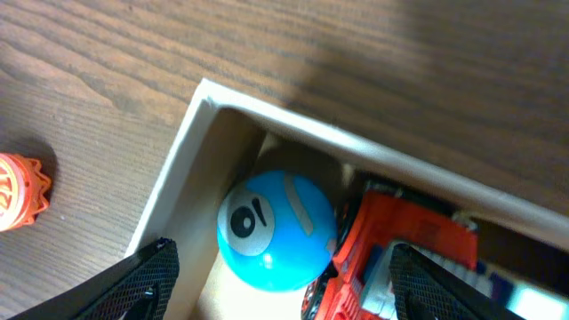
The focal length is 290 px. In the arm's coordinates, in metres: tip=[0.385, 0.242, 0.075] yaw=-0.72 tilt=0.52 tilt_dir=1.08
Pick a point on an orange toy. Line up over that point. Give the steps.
Orange toy: at (24, 183)
Where the gripper would land: (289, 245)
Error right in the image: about -0.171 m
Error up in the image: about 0.025 m
Image right, in the arm's axes = (cos(yaw), sin(yaw)) = (cos(-0.72), sin(-0.72)) = (0.752, -0.659)
Image up, in the arm's axes = (-sin(yaw), cos(yaw)) = (0.659, 0.752)
Move = error right * image right + error up * image up = -0.171 * (0.752, -0.659) + 0.025 * (0.659, 0.752) = (-0.112, 0.131) m
Target = tip + move = (0.385, 0.242) + (-0.112, 0.131) = (0.273, 0.373) m
Distance to move = sqrt((-0.112)^2 + 0.131^2) = 0.172 m
Lined up before moving (within 0.02 m)? 0.172 >= 0.02, so no
